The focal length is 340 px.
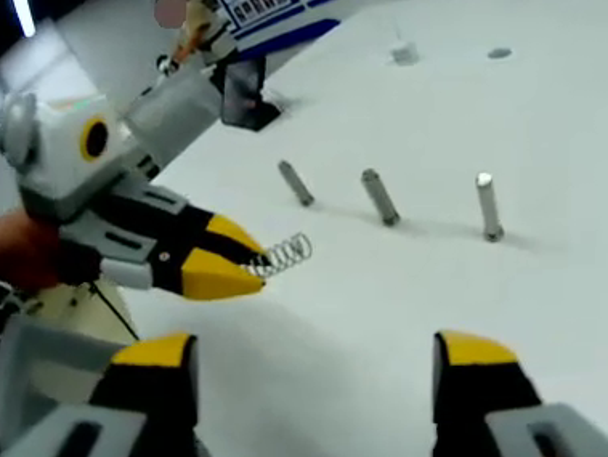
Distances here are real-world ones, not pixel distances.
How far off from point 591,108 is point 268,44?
12.017 ft

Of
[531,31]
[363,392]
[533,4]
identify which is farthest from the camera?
[533,4]

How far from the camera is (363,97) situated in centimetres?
50.9

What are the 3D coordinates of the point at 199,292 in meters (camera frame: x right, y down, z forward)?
(-0.060, 0.038, 0.187)

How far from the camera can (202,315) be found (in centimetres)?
34.0

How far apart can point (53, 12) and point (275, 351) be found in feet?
16.509

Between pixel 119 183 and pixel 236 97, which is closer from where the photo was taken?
pixel 119 183

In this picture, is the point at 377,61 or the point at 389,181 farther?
the point at 377,61

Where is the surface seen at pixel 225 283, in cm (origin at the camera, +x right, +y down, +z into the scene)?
(-4.5, 3.2, 18.7)

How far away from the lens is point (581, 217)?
189 millimetres

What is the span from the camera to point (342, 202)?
351mm

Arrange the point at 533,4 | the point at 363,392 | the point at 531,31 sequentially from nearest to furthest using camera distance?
the point at 363,392 → the point at 531,31 → the point at 533,4

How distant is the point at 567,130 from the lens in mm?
242

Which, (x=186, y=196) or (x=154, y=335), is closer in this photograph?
(x=154, y=335)

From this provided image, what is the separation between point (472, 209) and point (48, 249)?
320 mm

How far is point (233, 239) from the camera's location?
0.209 meters

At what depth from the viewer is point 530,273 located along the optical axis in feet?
0.630

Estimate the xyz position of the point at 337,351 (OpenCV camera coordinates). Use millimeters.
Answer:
(24, 92, 236)

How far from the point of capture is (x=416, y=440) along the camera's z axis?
163 millimetres

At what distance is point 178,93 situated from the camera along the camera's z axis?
1.427 meters

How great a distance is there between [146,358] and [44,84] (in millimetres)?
4767

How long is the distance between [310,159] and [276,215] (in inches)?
4.04

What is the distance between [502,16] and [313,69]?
1.524ft
